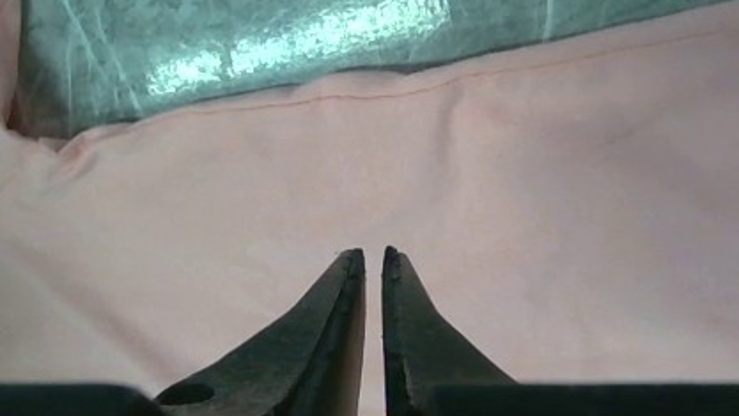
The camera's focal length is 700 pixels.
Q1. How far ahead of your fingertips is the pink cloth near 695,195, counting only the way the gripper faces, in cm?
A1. 5.3

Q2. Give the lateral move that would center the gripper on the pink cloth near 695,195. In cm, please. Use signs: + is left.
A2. -9.7

